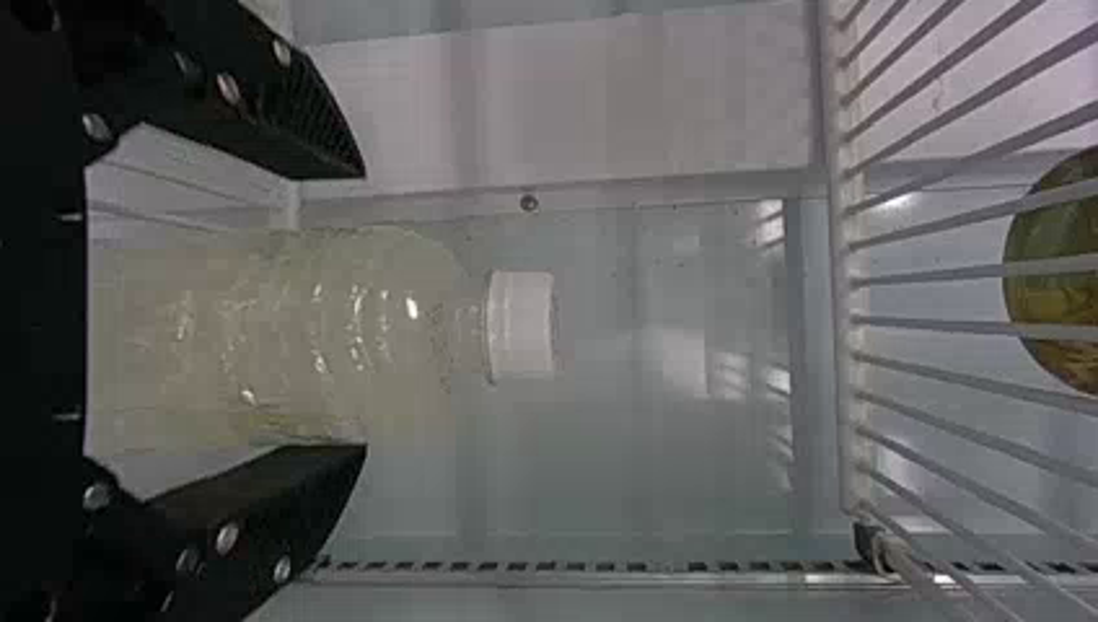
Prompt: Is the width of the white cap located at (521, 322) under 3cm? (yes/no)
Response: yes

Prompt: Where the pale bottle located at (376, 333) currently is, that's where the white cap located at (521, 322) should go; what's the move in the camera's left/right, up/down and forward/back directions? [centimetres]
Response: left by 3.6cm, then down by 0.3cm, then back by 0.3cm

